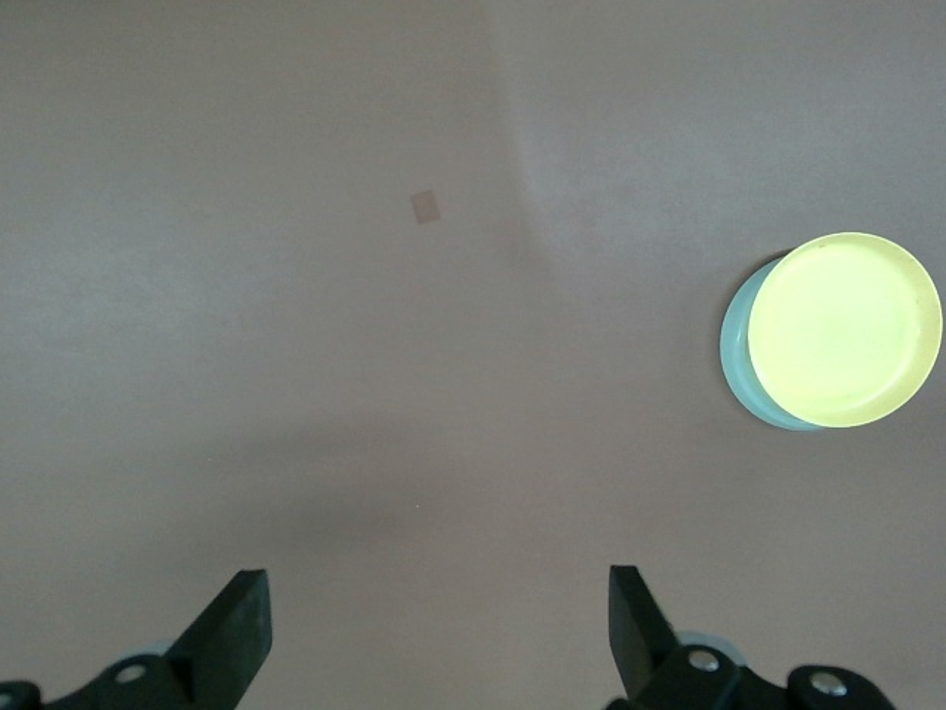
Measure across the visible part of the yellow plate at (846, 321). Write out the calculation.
Actual size ≈ 17.8 cm
Edge pixels: (801, 417), (889, 241)
Size in the image = √((889 − 801)² + (417 − 241)²) = 197 px
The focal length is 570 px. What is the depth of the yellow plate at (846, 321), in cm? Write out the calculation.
Distance = focal length × actual size / size in the image = 570 × 17.8 / 197 = 51.5 cm
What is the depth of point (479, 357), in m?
0.58
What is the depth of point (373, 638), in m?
0.61
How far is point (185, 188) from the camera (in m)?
0.56
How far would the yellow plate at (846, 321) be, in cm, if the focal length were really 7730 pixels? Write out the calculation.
Distance = focal length × actual size / size in the image = 7730 × 17.8 / 197 = 698.4 cm
